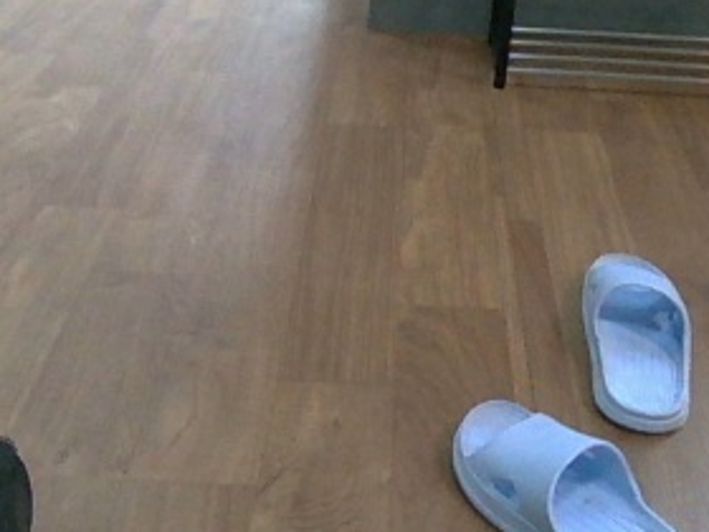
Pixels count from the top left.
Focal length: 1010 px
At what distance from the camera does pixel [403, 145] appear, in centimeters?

128.7 cm.

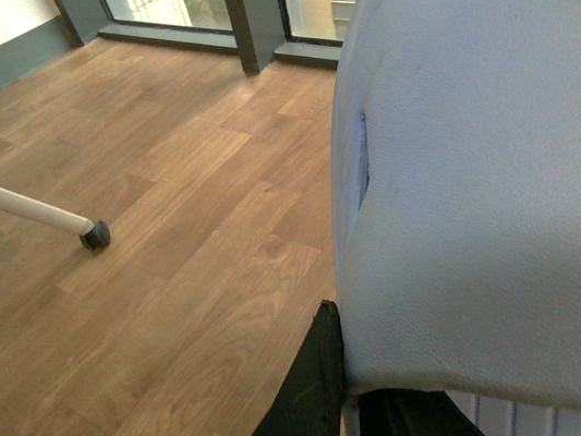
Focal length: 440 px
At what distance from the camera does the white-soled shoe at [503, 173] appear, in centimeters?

6.7 cm.

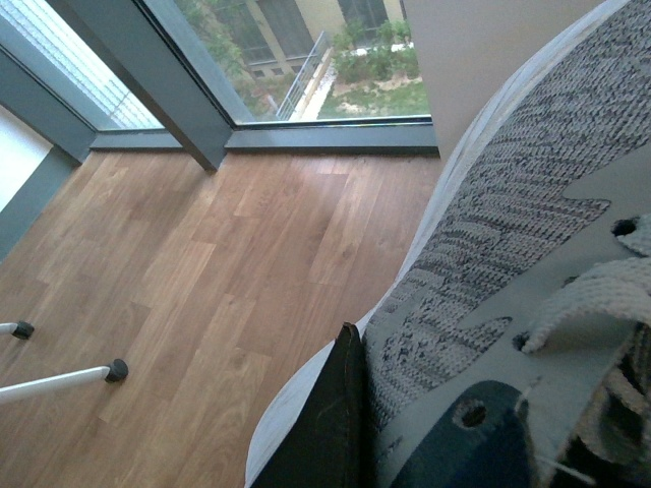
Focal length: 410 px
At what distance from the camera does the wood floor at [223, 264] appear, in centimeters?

106.1 cm.

